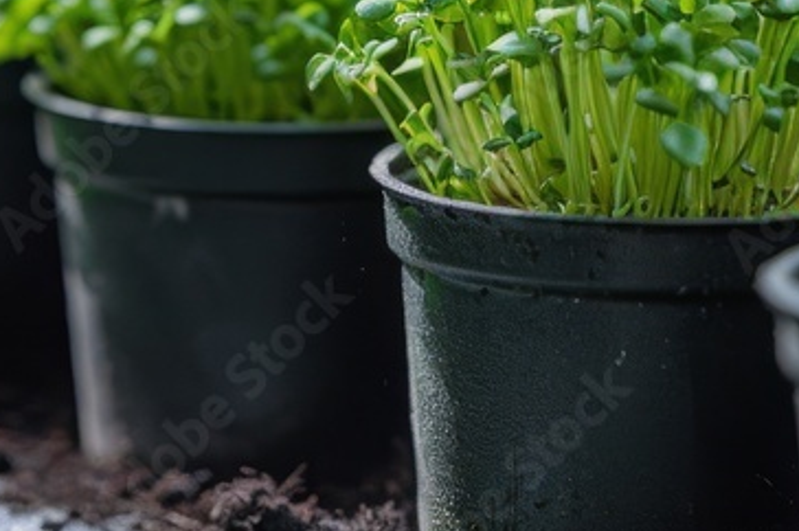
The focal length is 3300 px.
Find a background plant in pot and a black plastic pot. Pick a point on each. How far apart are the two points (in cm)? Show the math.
Background plant in pot: pixel (220, 154), depth ≈ 62.4 cm
Black plastic pot: pixel (227, 292), depth ≈ 63.4 cm
Difference across the image ≈ 2.7 cm
Depth difference = 63.4 - 62.4 = 1.0 cm
Total distance = sqrt(difference across the image^2 + depth difference^2) = sqrt(2.7^2 + 1.0^2) = 2.9 cm
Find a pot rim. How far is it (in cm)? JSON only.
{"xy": [407, 189], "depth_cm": 55.6}
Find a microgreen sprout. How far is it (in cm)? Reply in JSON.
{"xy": [633, 47], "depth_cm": 52.6}
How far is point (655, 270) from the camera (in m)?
0.54
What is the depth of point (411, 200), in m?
0.56
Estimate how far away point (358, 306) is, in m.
0.64
